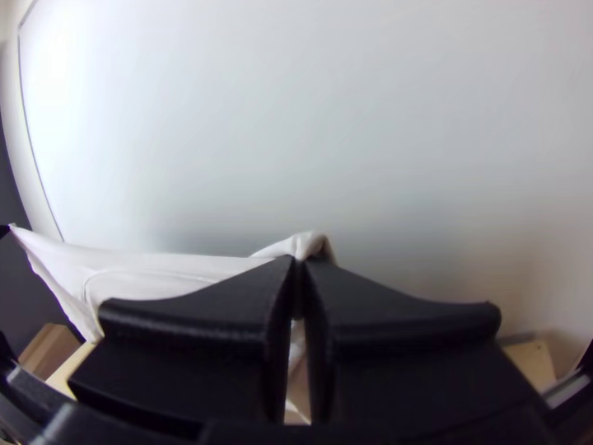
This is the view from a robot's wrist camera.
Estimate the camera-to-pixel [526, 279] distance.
Pixel [526, 279] sits about 39.9 cm away.

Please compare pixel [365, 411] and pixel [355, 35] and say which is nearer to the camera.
The closer one is pixel [365, 411].

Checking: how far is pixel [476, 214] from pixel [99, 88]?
Estimated: 75.8 cm.

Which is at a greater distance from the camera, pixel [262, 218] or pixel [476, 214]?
Pixel [262, 218] is the farther one.

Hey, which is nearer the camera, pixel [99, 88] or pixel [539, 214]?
I'd say pixel [539, 214].

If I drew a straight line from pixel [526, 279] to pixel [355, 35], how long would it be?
They're about 52.1 cm apart.

